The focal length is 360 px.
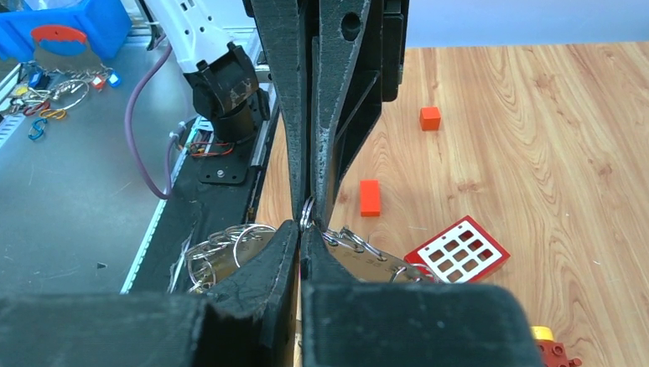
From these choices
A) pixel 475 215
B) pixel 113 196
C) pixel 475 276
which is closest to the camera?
pixel 475 276

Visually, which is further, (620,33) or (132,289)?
(620,33)

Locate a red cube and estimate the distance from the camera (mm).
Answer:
[430, 117], 540 mm

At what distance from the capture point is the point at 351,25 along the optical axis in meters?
0.133

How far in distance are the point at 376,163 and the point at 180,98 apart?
375 millimetres

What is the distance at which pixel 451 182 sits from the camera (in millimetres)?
494

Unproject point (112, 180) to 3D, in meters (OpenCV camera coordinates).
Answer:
(-0.324, -0.005, 0.540)

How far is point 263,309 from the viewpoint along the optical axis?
62 mm

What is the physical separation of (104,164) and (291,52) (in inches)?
21.32

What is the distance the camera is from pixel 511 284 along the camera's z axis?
407 millimetres

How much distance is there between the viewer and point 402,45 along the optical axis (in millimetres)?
166

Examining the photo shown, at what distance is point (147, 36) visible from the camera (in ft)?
2.564

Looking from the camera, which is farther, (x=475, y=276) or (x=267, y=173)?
(x=267, y=173)

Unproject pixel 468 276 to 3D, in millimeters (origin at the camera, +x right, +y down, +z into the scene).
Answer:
(152, 98, 382)

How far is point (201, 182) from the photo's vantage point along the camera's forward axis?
523mm

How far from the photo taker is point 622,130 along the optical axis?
0.526 metres

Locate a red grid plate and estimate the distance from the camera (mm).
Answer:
(458, 250), 400 mm

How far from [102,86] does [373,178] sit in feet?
1.836

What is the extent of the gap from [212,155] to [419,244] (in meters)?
0.328
